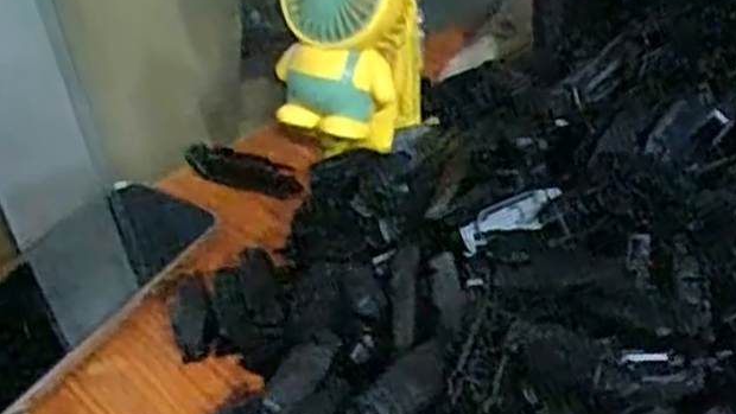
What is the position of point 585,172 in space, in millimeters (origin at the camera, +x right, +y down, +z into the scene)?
(97, -15, 413)

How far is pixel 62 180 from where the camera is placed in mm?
546

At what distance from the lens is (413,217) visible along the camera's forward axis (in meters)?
0.460

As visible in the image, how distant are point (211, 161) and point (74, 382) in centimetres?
16.3

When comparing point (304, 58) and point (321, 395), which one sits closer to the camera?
point (321, 395)

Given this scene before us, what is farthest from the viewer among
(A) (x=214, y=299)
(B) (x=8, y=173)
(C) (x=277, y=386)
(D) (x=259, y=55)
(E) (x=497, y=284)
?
(D) (x=259, y=55)

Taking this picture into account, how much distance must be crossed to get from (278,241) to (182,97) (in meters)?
0.387

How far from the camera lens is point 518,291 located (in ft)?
1.213

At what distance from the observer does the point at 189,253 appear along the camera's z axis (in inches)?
19.98

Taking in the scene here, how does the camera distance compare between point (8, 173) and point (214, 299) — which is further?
point (8, 173)

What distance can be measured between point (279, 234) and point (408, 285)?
0.108 meters

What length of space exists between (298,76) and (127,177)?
155 mm

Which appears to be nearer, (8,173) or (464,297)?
(464,297)

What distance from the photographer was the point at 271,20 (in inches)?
29.63

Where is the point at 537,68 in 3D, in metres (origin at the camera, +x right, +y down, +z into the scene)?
(0.089, -0.073, 0.486)

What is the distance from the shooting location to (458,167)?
46.6 centimetres

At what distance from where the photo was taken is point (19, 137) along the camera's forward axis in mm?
523

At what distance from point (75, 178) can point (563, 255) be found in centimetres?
30.7

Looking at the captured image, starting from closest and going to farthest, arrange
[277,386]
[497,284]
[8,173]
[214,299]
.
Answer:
[497,284], [277,386], [214,299], [8,173]

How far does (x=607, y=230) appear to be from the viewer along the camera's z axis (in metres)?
0.381

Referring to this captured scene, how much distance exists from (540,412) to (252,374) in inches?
6.26

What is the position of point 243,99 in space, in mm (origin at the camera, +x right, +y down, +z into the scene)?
(-115, -100, 859)

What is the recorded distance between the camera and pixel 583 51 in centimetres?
47.4
